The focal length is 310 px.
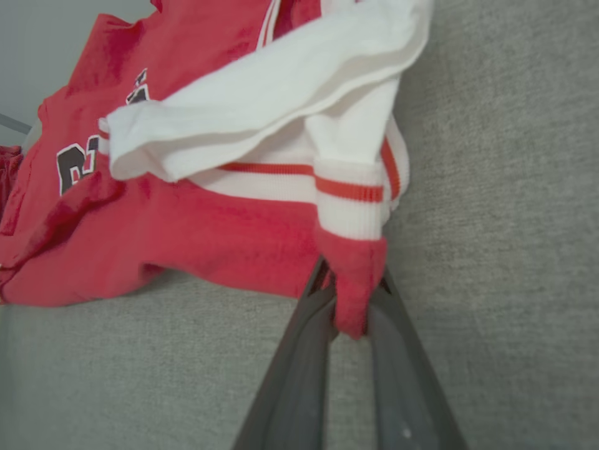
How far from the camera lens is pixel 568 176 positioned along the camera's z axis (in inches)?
2.80

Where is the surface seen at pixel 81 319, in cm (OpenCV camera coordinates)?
(-13.9, 6.0, 21.2)

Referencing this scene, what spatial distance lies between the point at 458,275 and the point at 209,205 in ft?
0.32

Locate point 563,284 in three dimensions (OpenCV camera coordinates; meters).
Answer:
(0.065, 0.015, 0.068)

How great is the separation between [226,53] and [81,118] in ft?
0.53

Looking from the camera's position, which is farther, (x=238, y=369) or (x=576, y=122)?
(x=238, y=369)

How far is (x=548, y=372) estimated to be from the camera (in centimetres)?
6.7

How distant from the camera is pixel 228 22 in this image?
0.16 m

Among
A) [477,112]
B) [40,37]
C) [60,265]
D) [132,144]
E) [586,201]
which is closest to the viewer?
[586,201]

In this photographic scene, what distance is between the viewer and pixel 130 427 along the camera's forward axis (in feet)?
0.53

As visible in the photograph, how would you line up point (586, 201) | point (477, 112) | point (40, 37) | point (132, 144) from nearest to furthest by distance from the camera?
point (586, 201) → point (477, 112) → point (132, 144) → point (40, 37)

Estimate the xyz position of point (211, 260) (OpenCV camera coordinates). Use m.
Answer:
(-0.033, 0.014, 0.123)

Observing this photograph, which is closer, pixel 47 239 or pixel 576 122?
pixel 576 122

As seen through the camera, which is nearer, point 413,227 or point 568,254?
point 568,254

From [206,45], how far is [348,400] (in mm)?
174

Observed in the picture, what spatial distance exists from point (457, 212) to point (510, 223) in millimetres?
14

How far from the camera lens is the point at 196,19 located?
17.4cm

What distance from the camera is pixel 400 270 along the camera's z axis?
9.3 cm

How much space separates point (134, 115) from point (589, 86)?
0.493 ft

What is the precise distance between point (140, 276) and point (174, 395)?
0.184 feet

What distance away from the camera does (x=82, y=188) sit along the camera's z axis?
195mm

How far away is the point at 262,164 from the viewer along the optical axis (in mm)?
115

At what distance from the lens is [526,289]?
0.07 meters
